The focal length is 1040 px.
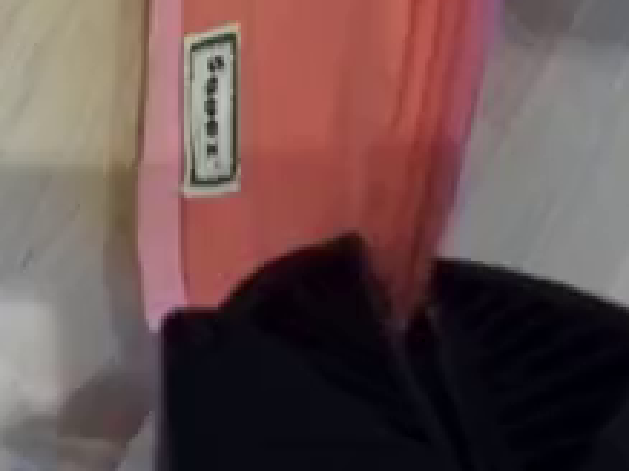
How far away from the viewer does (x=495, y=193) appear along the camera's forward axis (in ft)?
0.977

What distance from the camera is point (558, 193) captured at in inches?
11.93

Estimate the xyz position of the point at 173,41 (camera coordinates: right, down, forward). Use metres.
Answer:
(-0.036, -0.049, 0.261)

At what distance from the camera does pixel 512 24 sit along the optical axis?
0.999 feet

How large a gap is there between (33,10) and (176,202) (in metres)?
0.067

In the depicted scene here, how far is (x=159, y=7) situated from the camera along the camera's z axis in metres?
0.269

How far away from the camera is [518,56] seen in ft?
0.996

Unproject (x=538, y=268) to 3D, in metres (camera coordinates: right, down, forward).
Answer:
(0.059, 0.009, 0.299)

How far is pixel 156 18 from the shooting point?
0.270m

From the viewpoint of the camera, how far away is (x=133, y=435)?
0.867 ft

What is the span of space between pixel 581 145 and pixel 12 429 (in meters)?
0.173

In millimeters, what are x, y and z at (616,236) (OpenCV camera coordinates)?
(81, 0, 307)

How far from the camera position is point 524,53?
11.96 inches

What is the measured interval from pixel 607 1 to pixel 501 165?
0.058 metres

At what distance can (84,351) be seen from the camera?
0.262 m
